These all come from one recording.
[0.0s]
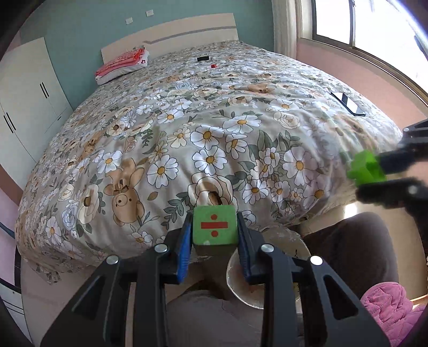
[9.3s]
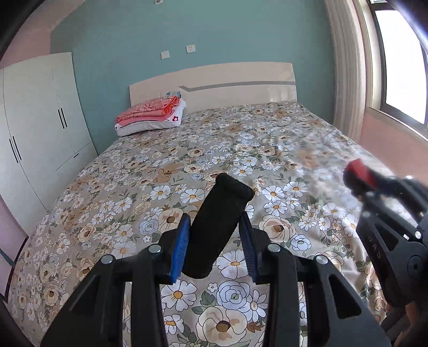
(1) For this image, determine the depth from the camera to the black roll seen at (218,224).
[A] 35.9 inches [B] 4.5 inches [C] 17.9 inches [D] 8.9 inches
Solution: B
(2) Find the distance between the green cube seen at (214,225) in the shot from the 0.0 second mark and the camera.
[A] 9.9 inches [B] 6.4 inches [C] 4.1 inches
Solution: C
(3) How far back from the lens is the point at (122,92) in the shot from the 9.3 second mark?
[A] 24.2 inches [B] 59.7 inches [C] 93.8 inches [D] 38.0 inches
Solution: B
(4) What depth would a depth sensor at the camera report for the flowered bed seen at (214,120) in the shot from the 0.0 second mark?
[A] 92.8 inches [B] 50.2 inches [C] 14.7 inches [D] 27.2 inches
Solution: C
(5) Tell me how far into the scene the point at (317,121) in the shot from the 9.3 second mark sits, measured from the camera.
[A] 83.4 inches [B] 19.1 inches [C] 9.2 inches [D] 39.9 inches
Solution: D
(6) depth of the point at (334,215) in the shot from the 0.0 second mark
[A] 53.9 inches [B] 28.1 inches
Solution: B
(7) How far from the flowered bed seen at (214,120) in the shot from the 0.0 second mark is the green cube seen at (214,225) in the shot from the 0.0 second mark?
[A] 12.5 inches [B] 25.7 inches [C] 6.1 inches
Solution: A
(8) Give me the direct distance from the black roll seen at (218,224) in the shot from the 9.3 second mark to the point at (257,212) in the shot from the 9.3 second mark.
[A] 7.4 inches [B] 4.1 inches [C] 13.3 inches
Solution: C
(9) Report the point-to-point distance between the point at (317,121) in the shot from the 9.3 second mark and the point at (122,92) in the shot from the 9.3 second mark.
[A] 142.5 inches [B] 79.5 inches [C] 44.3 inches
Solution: B
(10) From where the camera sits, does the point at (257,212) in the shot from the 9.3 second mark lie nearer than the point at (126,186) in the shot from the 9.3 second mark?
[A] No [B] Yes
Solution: B
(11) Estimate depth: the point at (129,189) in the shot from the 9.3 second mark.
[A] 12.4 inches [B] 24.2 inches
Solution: B
